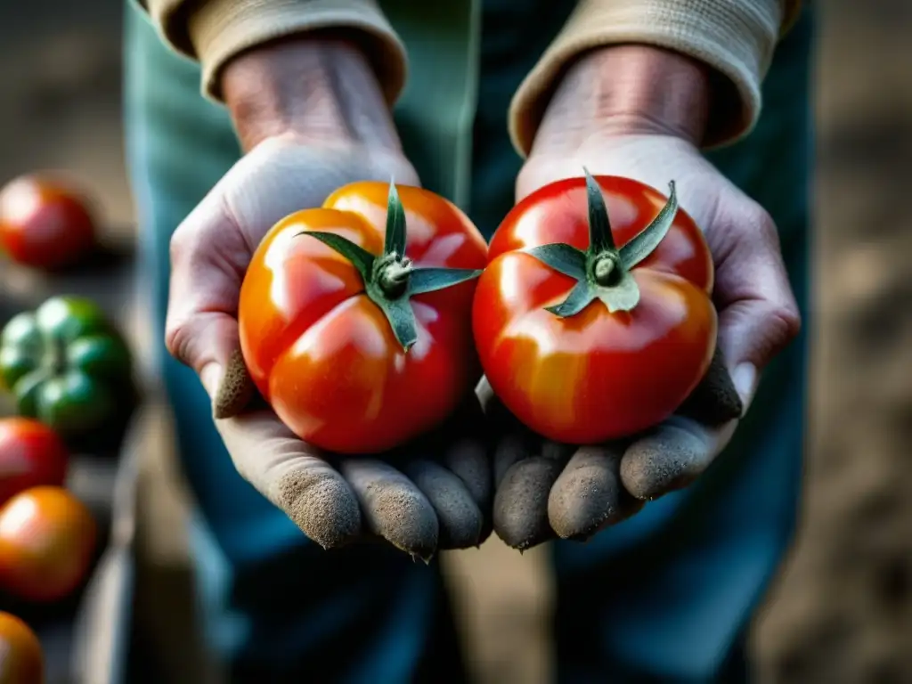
gripper aperture needed for the ripe tomato at (364,316) (cm)? Tell me briefly.
Answer: Probably around 8.4 cm.
